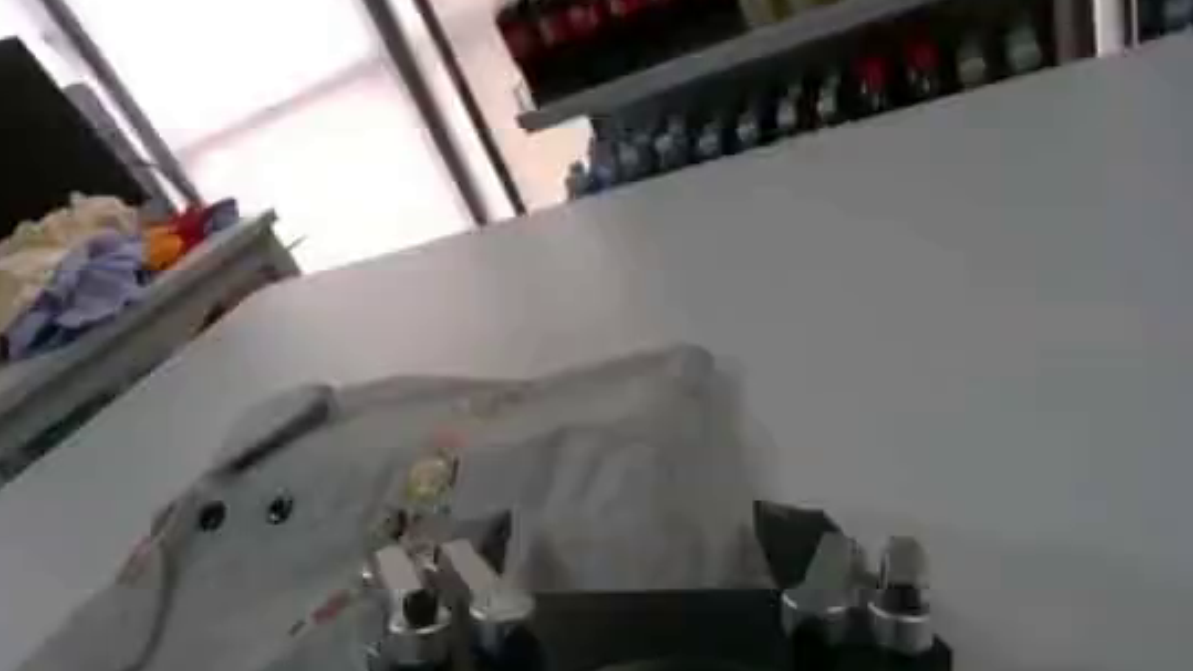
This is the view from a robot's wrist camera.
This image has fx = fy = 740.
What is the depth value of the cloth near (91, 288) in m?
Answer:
1.065 m
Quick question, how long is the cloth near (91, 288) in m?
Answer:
0.260 m
